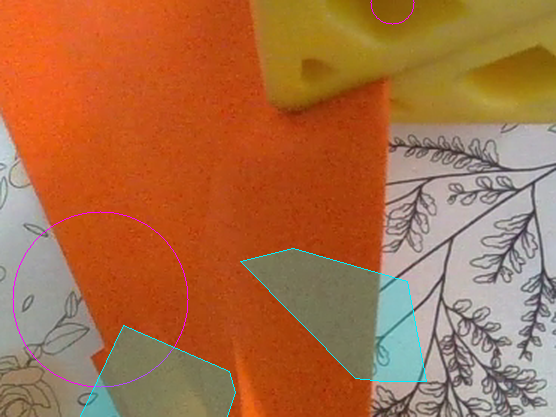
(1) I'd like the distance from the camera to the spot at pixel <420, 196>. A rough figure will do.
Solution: 126 mm, roughly.
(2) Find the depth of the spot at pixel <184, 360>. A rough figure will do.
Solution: Roughly 116 mm.
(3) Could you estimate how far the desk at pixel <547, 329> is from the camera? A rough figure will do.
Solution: Roughly 108 mm.
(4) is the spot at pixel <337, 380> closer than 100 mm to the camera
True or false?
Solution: True.
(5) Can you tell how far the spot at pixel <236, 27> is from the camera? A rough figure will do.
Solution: Around 98 mm.
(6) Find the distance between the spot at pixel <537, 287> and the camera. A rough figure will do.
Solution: Somewhere near 112 mm.
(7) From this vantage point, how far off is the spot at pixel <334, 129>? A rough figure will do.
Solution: Estimated at 72 mm.
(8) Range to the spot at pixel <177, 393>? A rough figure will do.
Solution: About 116 mm.
